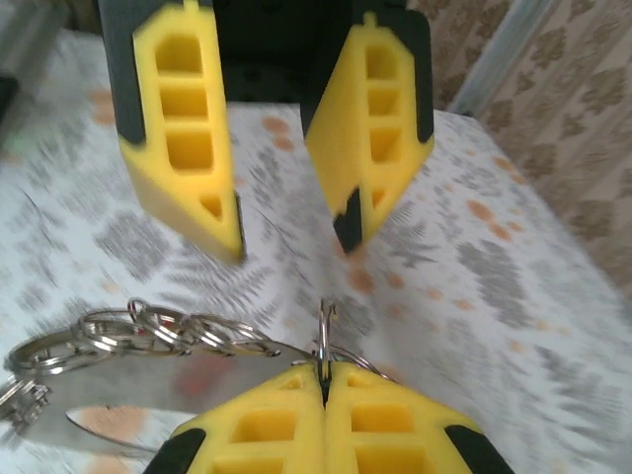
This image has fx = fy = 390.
Looking at the point at (108, 17) and the point at (594, 150), the camera sits closer to the point at (108, 17).
Measured from the camera, the point at (164, 180) is 9.2 cm away.
The point at (166, 160) has a depth from the camera of 9.2 cm.
The estimated depth of the point at (296, 309) from the camera is 33.3 cm.
